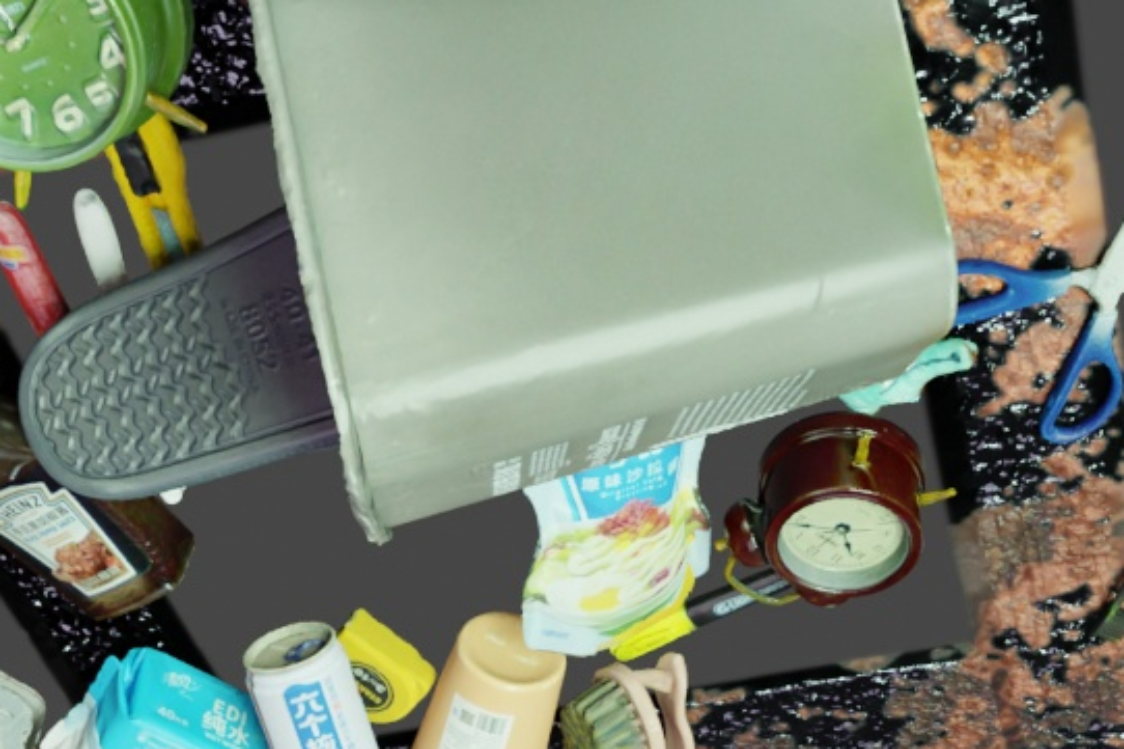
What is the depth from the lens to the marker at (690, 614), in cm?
99.6
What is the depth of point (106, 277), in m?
0.882
